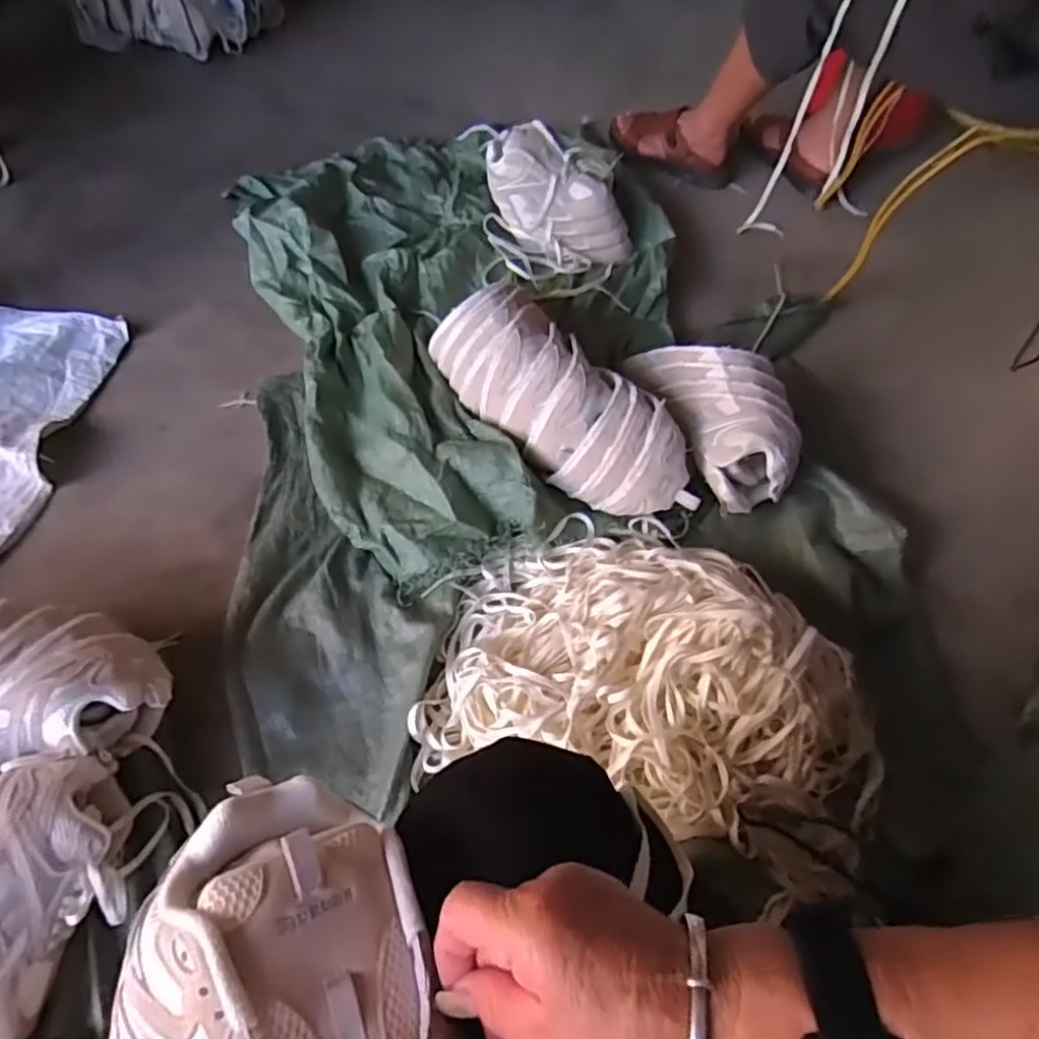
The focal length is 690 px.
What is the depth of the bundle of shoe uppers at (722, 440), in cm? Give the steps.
Edges: (663, 347), (777, 501)
Real size: about 26.1 cm
Apparent size = sqrt((777 - 663)^2 + (501 - 347)^2) = 192 px
Distance = focal length * real size / apparent size = 690 * 26.1 / 192 = 93.8 cm
